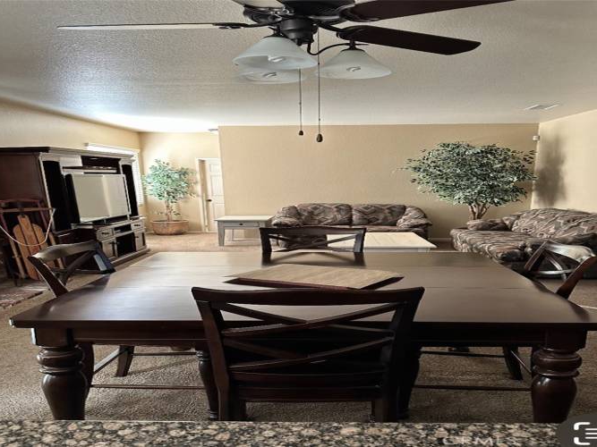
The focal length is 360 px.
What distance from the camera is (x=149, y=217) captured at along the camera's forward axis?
8.27m

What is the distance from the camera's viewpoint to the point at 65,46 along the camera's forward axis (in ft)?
8.35

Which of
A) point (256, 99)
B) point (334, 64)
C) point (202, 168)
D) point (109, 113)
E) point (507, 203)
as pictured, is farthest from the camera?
point (202, 168)

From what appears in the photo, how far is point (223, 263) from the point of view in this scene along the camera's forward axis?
6.79ft

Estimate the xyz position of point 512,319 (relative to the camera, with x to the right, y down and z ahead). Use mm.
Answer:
(728, 327, 1216)

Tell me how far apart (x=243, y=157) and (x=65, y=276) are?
5.24 meters

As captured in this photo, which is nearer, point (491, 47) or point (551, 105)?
point (491, 47)

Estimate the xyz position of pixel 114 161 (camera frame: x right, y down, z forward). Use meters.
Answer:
(-2.96, -1.00, 5.98)

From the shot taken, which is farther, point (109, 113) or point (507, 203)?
point (507, 203)

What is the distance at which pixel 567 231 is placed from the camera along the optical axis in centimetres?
431

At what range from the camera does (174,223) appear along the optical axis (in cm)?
794

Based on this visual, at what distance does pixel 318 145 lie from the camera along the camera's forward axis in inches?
268

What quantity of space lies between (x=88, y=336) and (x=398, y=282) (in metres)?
1.26

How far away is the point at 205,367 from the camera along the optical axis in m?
1.67

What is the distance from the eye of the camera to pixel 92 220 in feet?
16.7

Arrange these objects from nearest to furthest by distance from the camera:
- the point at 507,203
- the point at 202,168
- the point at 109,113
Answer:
the point at 109,113 < the point at 507,203 < the point at 202,168

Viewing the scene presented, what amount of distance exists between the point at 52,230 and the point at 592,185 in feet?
23.7

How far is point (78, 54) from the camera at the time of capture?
273 centimetres

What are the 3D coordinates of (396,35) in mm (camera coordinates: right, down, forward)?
(428, -824, 1581)

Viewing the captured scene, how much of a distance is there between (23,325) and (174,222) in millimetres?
6918

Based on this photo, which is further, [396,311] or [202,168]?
[202,168]

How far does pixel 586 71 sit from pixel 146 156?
25.4 feet

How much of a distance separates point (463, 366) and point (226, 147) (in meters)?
5.66
